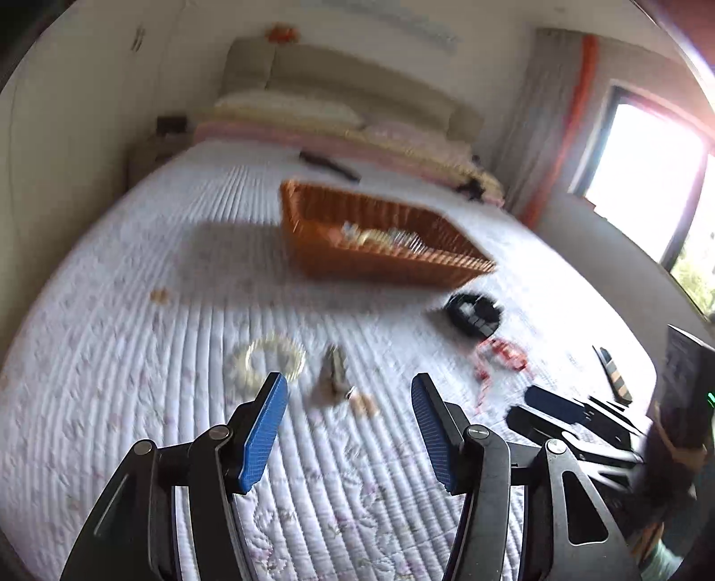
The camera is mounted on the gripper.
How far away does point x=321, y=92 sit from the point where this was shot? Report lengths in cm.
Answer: 129.7
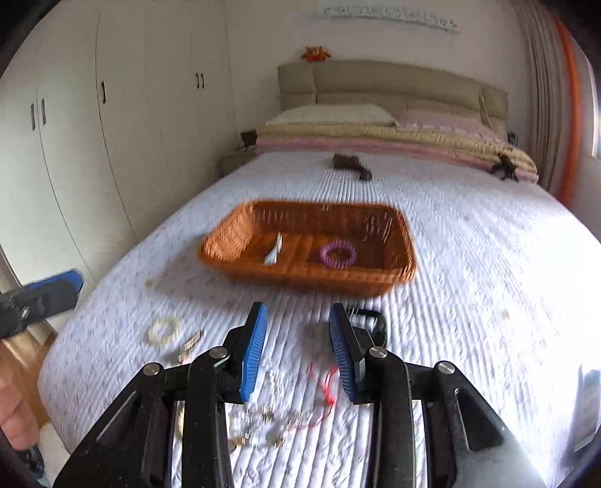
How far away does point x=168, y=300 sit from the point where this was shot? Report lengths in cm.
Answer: 30.9
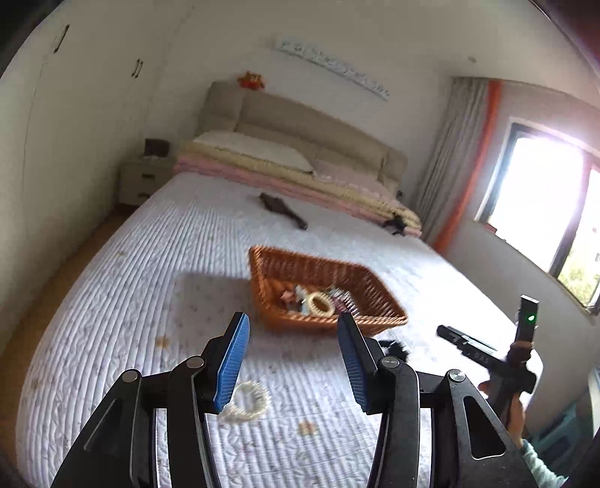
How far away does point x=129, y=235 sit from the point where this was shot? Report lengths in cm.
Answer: 40.7
